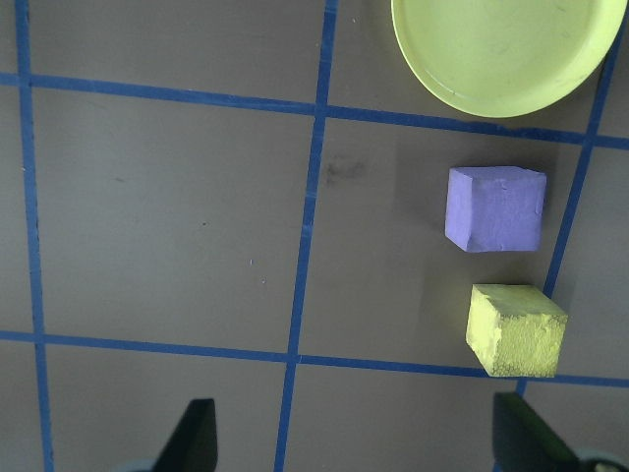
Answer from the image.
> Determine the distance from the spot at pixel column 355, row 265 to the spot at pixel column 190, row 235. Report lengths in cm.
approx 15.4 centimetres
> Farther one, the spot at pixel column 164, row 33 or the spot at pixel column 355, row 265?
The spot at pixel column 355, row 265 is more distant.
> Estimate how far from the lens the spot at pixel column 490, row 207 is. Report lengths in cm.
35.3 centimetres or so.
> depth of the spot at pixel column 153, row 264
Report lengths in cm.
I'd say 41.8 centimetres.
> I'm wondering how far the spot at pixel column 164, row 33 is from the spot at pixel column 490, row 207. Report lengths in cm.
Approximately 29.3 centimetres.
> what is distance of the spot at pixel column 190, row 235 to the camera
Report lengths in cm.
Depth: 41.2 centimetres.
